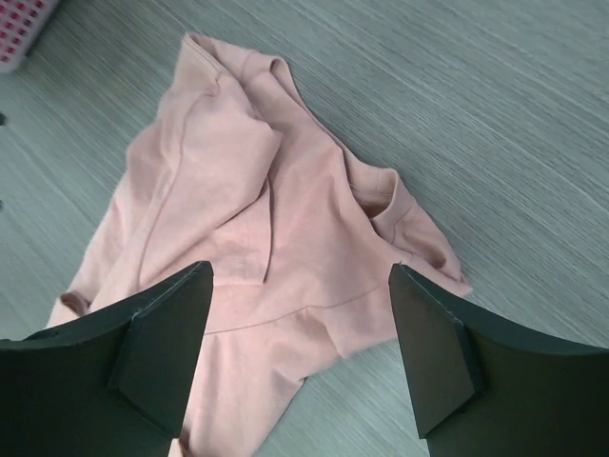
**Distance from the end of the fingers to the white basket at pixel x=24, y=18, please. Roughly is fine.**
39 cm.

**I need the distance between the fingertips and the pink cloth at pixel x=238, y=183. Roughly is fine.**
14 cm.

